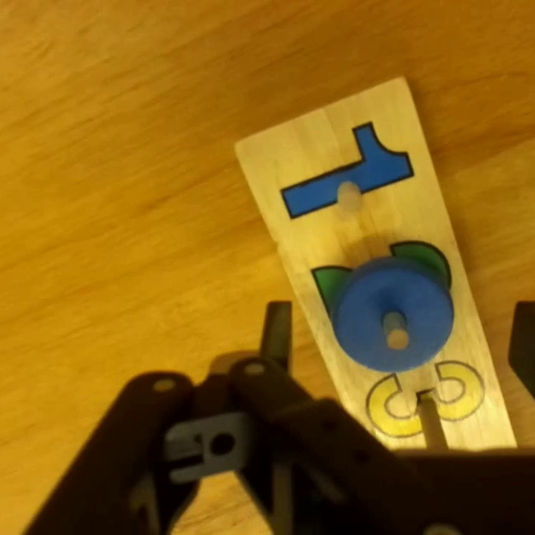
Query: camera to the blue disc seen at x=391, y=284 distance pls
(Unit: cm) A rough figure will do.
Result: 17 cm.
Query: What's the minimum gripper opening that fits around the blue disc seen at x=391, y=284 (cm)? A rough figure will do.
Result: 4 cm
